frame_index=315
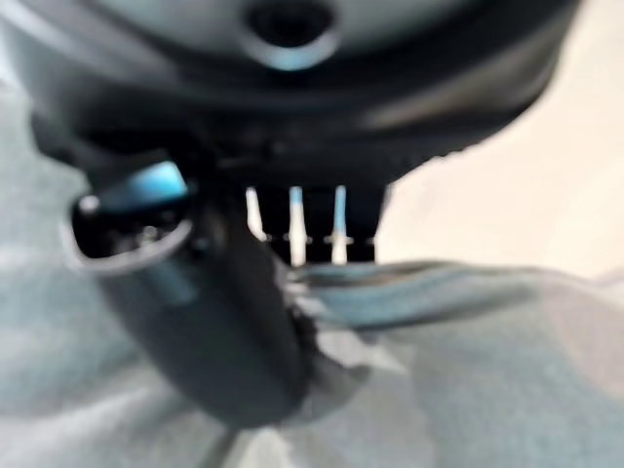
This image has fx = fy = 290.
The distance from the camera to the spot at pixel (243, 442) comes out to 10 cm.
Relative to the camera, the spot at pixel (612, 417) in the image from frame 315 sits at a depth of 10 cm.
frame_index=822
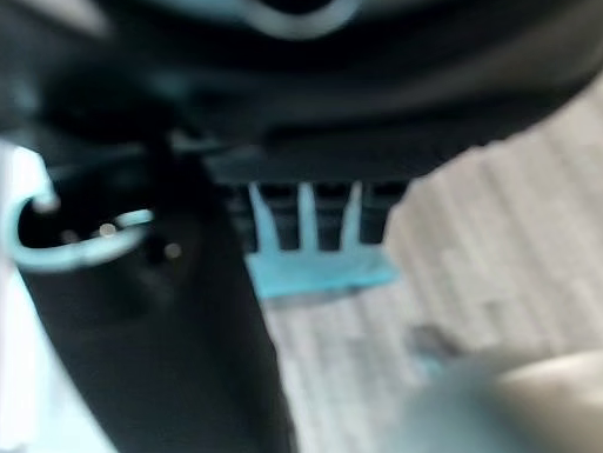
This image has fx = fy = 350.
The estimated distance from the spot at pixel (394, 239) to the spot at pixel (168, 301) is 62 cm.
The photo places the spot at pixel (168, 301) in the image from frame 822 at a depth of 7 cm.
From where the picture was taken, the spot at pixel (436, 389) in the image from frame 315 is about 10 cm away.
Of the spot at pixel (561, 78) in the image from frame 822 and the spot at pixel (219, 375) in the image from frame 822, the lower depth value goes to the spot at pixel (561, 78) in the image from frame 822.
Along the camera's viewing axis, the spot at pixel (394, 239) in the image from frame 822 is 65 cm out.
